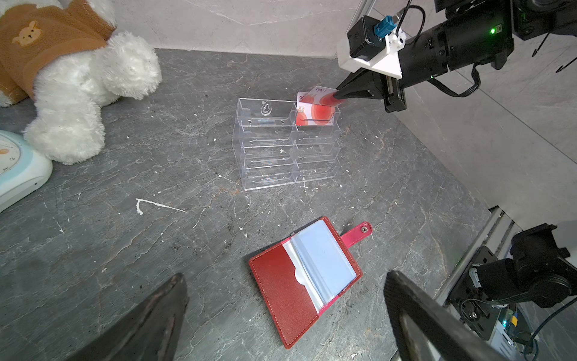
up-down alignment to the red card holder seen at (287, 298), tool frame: down by 17 centimetres
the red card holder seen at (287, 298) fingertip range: 20 centimetres
